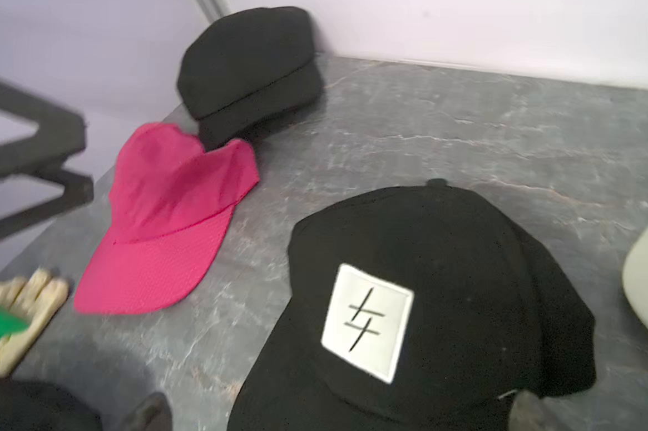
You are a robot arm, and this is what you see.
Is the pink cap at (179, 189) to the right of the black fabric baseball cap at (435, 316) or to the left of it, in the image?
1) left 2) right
1
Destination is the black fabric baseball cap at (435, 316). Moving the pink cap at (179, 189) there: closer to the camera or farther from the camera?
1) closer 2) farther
1
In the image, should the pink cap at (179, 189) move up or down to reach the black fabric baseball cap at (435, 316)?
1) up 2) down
2
